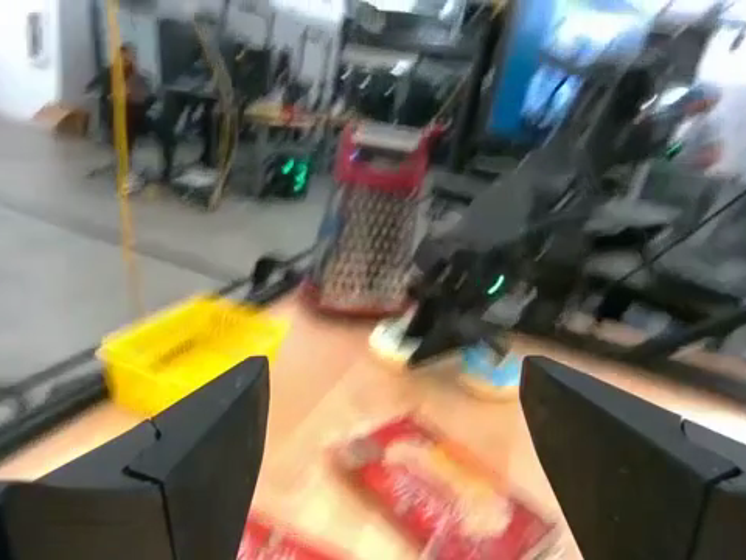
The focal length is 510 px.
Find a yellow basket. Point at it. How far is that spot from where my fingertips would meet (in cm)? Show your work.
Where the fingertips would meet: pixel (394, 373), depth ≈ 11.0 cm
Yellow basket: pixel (179, 349), depth ≈ 52.0 cm
Forward = object depth - fingertip depth = 52.0 - 11.0 = 41.0 cm
Right of the fingertips ≈ -18.4 cm
Down from the fingertips ≈ 4.7 cm
Total distance = √(forward² + right² + down²) = √(41.0² + (-18.4)² + 4.7²) = 45.2 cm
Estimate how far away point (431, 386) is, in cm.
57.2
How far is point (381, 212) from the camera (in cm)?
66.3
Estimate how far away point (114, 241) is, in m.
3.130
